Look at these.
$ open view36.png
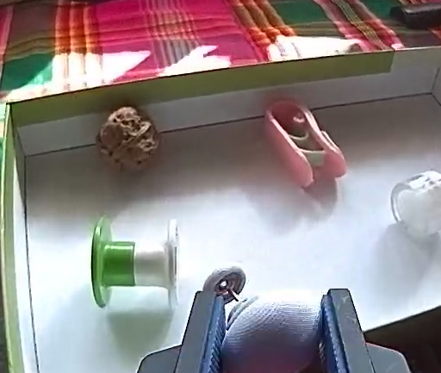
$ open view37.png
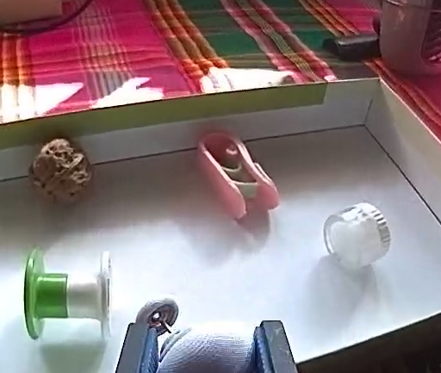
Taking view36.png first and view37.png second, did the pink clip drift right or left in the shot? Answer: left
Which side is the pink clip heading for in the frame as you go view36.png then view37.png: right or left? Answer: left
